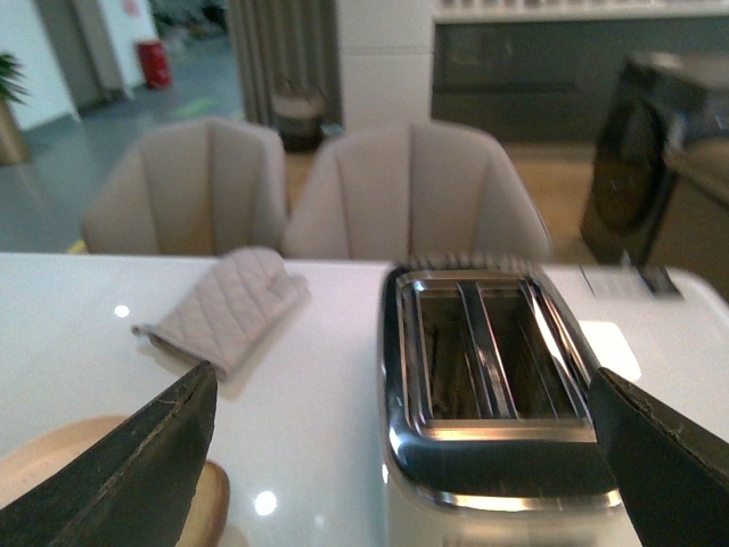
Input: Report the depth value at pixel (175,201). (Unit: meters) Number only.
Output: 1.017
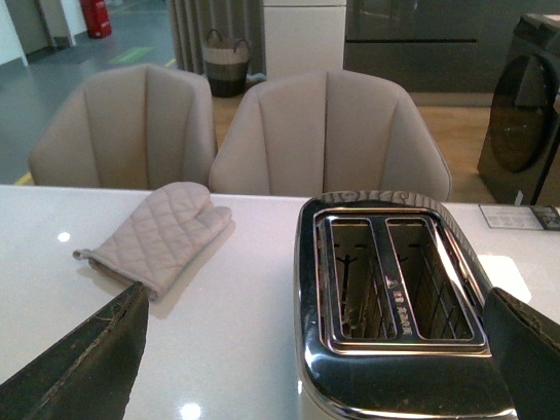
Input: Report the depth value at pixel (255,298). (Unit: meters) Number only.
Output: 0.575
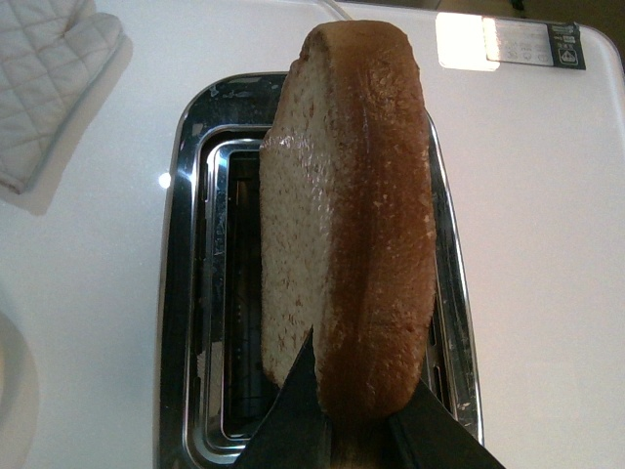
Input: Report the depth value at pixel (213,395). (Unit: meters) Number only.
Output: 0.172
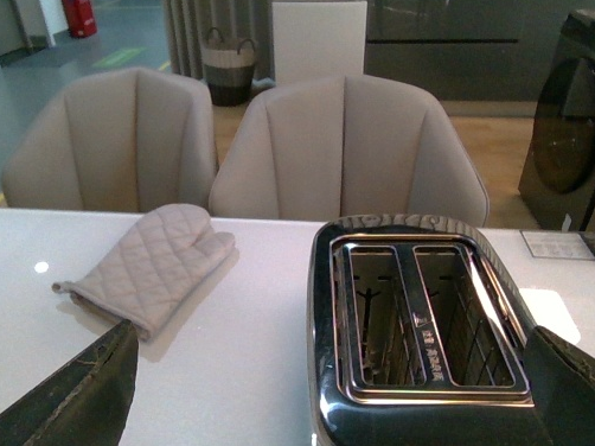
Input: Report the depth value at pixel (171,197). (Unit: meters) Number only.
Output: 1.001
